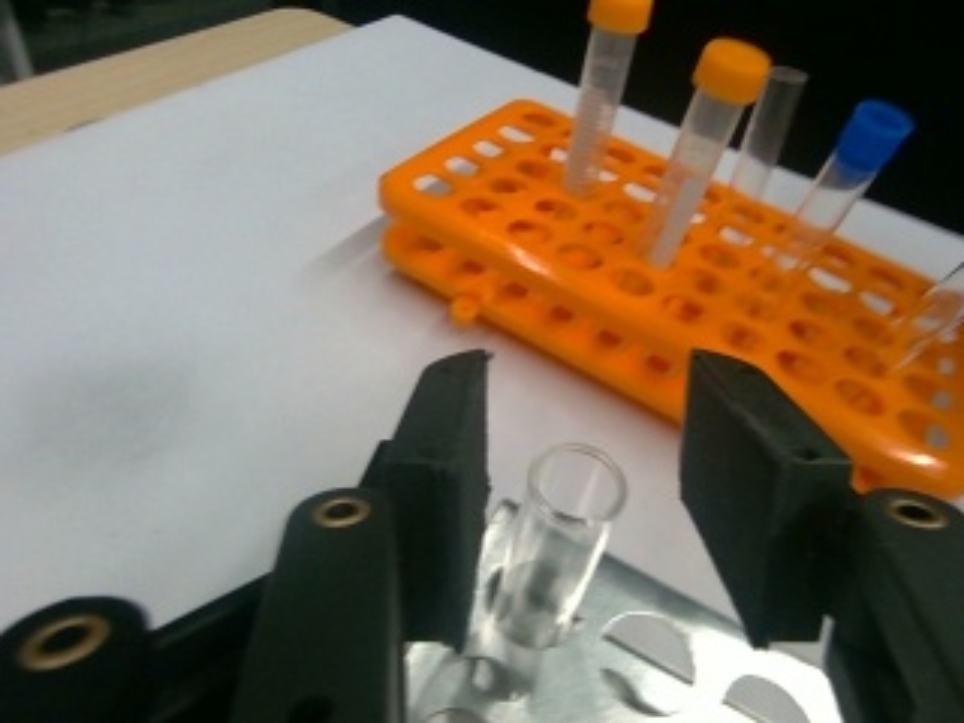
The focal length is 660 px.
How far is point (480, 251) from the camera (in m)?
0.251
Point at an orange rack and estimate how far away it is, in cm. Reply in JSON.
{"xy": [519, 248], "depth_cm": 24.6}
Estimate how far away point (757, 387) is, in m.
0.092
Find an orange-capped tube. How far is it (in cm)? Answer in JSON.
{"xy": [733, 67], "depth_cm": 19.6}
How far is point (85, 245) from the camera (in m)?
0.271
